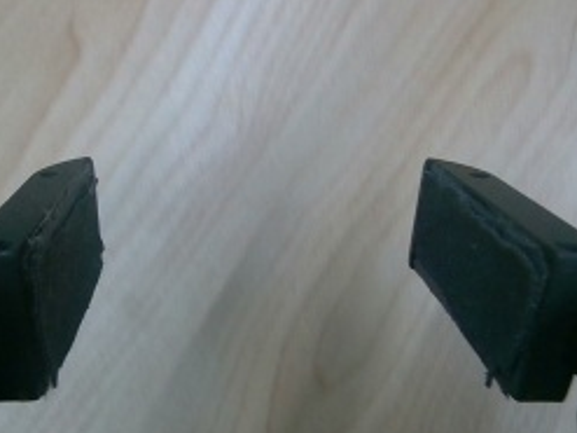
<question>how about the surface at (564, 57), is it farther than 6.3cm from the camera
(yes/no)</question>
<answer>Yes.</answer>
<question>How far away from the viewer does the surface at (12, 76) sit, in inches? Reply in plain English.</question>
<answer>In camera coordinates, the surface at (12, 76) has a depth of 6.3in.</answer>
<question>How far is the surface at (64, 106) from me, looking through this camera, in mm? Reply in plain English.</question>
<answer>The surface at (64, 106) is at a depth of 155mm.</answer>
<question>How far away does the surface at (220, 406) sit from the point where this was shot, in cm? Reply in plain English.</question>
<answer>Along the camera's viewing axis, the surface at (220, 406) is 12.8cm out.</answer>
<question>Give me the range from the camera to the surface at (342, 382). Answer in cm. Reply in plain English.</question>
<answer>The distance from the camera to the surface at (342, 382) is 12.9cm.</answer>
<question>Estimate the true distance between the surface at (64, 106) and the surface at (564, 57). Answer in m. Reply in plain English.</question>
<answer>The real-world distance between the surface at (64, 106) and the surface at (564, 57) is approximately 0.148m.</answer>
